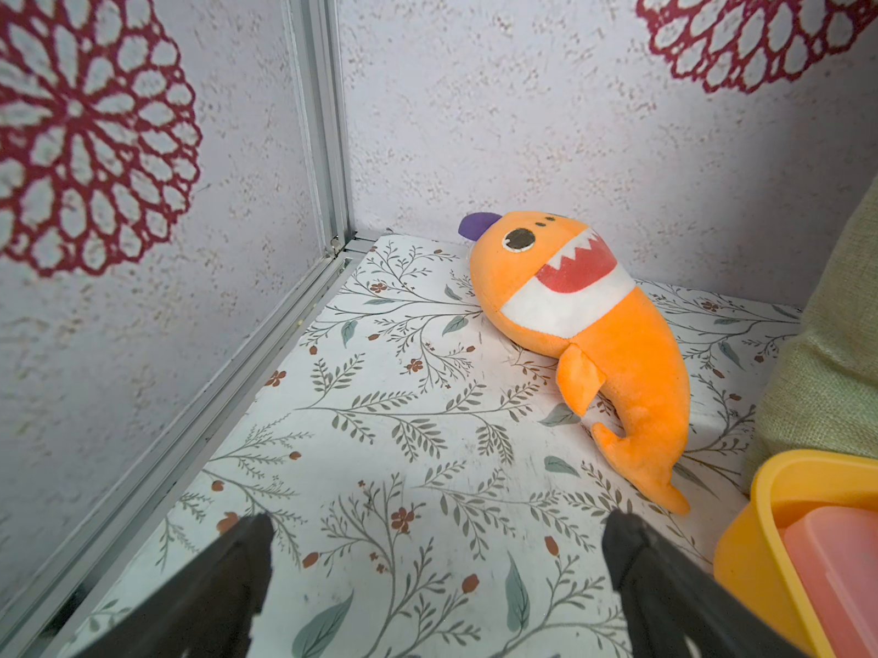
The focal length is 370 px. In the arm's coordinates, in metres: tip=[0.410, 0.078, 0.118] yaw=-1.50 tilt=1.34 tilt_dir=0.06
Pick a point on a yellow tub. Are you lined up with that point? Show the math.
Yellow tub: at (801, 481)
Where the gripper would land, going straight down: (436, 646)
Gap right in the picture ≈ 0.175 m
Gap up in the picture ≈ 0.050 m
Picture right, in the arm's axes = (cos(yaw), sin(yaw)) = (cos(-1.50), sin(-1.50)) = (0.071, -0.997)
Picture up, in the arm's axes = (-sin(yaw), cos(yaw)) = (0.997, 0.071)
Move = gap right × picture right + gap up × picture up = 0.175 × (0.071, -0.997) + 0.050 × (0.997, 0.071) = (0.062, -0.171) m
Goal = tip + move = (0.410, 0.078) + (0.062, -0.171) = (0.472, -0.093) m
Distance to move = √(0.062² + (-0.171)²) = 0.182 m
Lined up (within 0.02 m)? 0.182 ≥ 0.02, so no
